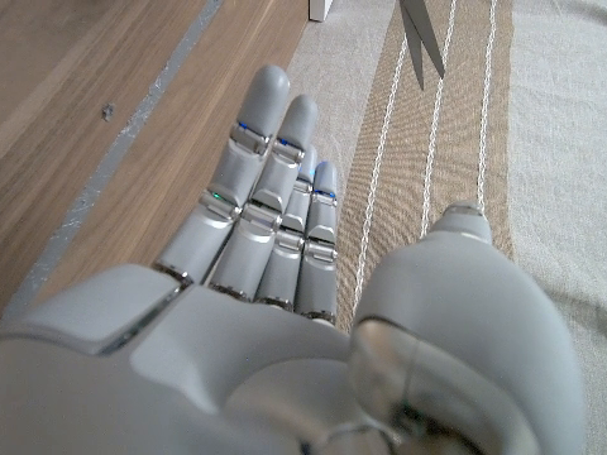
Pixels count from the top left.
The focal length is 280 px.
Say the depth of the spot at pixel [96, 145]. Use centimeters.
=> 28 centimeters from the camera.
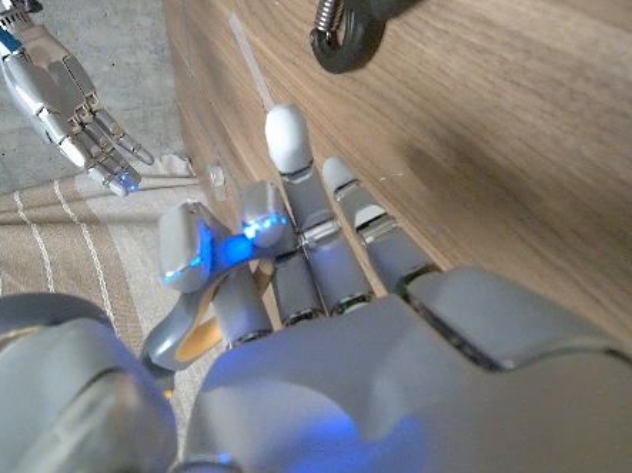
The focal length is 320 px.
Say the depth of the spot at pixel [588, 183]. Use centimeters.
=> 15 centimeters from the camera.
